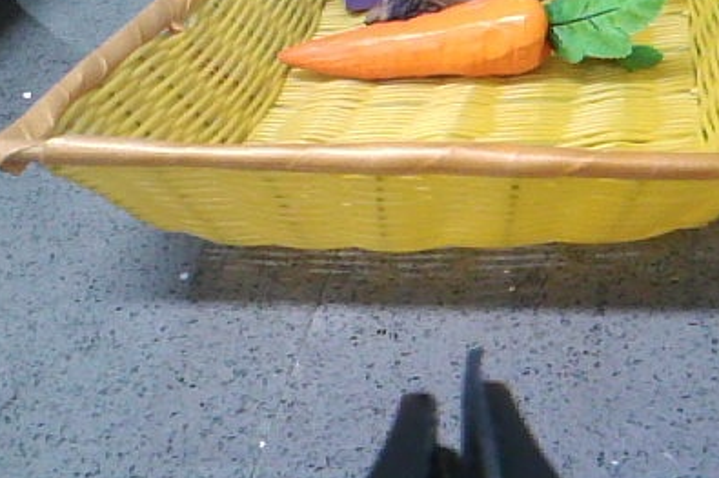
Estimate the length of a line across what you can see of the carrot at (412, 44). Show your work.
Physical size ≈ 13.9 cm
Edge pixels: (283, 61), (549, 28)
Size in the image = sqrt((549 - 283)^2 + (61 - 28)^2) = 268 px
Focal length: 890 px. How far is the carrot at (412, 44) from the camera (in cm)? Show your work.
Depth = focal length * physical size / size in the image = 890 * 13.9 / 268 = 46.2 cm
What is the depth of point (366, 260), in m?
0.37
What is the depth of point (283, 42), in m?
0.50
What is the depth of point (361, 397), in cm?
31.2
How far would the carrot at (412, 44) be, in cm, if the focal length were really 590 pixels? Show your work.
Depth = focal length * physical size / size in the image = 590 * 13.9 / 268 = 30.6 cm
